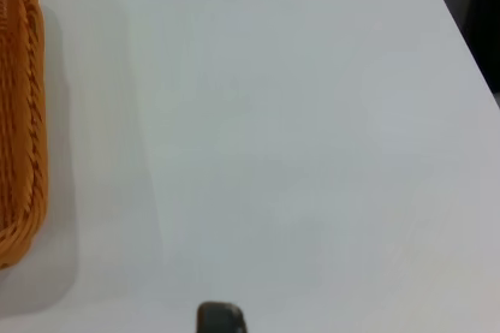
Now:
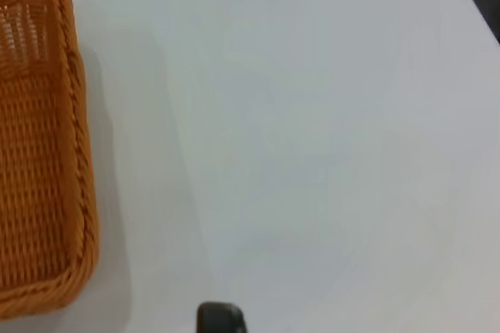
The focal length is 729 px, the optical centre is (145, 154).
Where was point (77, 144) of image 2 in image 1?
[32, 100]
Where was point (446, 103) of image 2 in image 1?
[405, 86]
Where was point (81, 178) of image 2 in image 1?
[33, 133]
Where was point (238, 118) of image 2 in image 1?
[198, 88]
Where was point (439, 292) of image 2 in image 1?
[386, 270]
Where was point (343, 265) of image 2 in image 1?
[293, 238]
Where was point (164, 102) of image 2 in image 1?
[124, 68]
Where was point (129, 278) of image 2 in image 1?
[77, 241]
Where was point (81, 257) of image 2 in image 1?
[28, 212]
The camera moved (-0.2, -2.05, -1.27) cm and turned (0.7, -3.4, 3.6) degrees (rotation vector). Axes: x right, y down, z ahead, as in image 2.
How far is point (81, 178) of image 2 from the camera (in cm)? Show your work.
Match in image 1: (33, 133)
Lens distortion: small
Without the rotation = (33, 133) rotated by (-0.7, 3.4, -3.6) degrees = (76, 148)
Disparity in y = 148 - 178 = -30 px
Pixels from centre = 148 - 154 = -6 px
Depth = (focal length · move down - pixels from centre · move ahead) / disparity = (729 · (-2.05) - (-6) · (-1.27)) / (-30) = (-1494.45 - 7.62) / (-30) = -1502.07 / (-30) = 50.1 cm
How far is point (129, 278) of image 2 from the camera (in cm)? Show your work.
Match in image 1: (77, 241)
Lens distortion: small
Without the rotation = (77, 241) rotated by (-0.7, 3.4, -3.6) degrees = (126, 252)
Disparity in y = 252 - 278 = -26 px
Pixels from centre = 252 - 154 = 98 px
Depth = (focal length · move down - pixels from centre · move ahead) / disparity = (729 · (-2.05) - 98 · (-1.27)) / (-26) = (-1494.45 - (-124.46)) / (-26) = -1369.99 / (-26) = 52.7 cm
